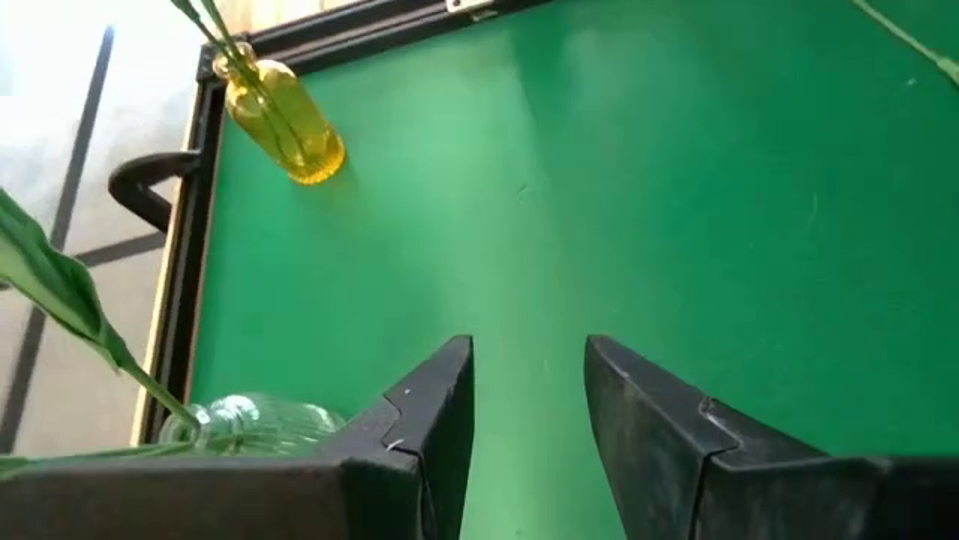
Query: left/right distance from the fingertips to the leaf at x=48, y=276
Measure in centimeters. Leave out the unit. Count right as positive.
Result: -16.2
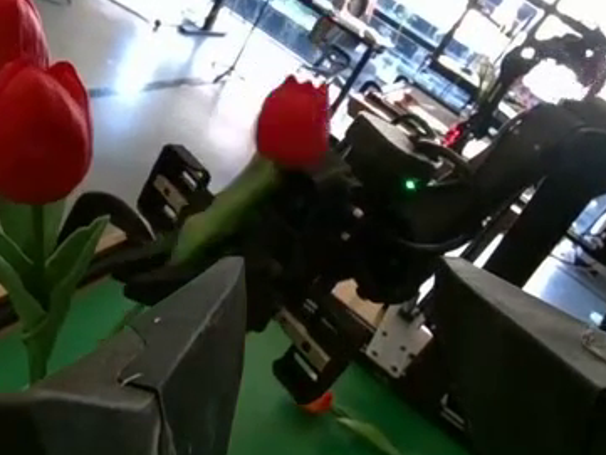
Query: left/right distance from the fingertips to the leaf at x=7, y=262
Measure in centimeters. Leave out the unit. Positive means right.
Result: -12.0
